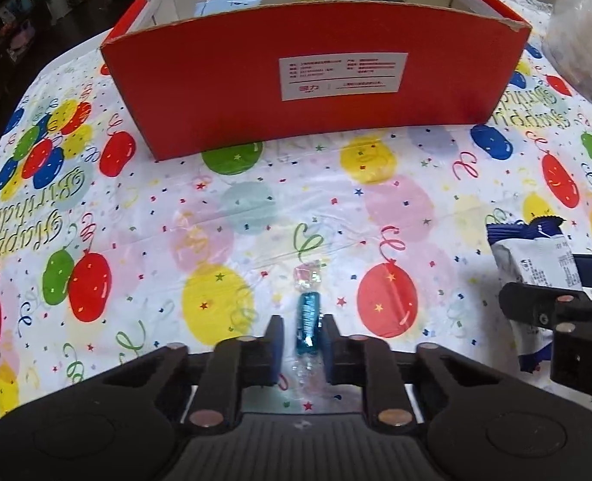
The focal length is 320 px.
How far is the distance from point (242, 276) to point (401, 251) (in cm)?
9.5

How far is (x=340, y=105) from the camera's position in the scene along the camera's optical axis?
206 mm

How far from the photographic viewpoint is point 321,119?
21.7 centimetres

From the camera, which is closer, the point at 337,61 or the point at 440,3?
the point at 337,61

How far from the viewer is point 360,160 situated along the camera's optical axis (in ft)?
0.711

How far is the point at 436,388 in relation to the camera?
7.1 centimetres

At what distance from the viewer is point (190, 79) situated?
6.54 inches

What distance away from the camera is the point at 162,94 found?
172 mm

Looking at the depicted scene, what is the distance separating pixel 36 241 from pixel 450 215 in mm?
317

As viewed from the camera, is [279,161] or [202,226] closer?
[202,226]

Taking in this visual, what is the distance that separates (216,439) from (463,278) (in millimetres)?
171

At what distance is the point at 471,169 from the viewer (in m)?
0.211

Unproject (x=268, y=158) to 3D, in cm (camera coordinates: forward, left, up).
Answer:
(22.1, 1.9, 5.7)

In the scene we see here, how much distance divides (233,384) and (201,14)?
266mm

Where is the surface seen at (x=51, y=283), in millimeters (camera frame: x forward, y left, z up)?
(185, 180, -30)

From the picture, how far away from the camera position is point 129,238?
0.648ft

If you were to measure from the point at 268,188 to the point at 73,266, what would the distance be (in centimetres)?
15.1

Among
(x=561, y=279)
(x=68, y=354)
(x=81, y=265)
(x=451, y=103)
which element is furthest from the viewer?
(x=451, y=103)

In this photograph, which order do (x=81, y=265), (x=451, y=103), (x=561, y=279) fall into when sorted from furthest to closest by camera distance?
(x=451, y=103)
(x=81, y=265)
(x=561, y=279)

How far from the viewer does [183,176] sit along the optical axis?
0.219 meters

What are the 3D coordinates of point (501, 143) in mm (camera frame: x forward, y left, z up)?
(224, -173, 83)

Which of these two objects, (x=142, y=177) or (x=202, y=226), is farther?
(x=142, y=177)

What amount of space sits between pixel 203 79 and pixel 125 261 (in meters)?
0.124
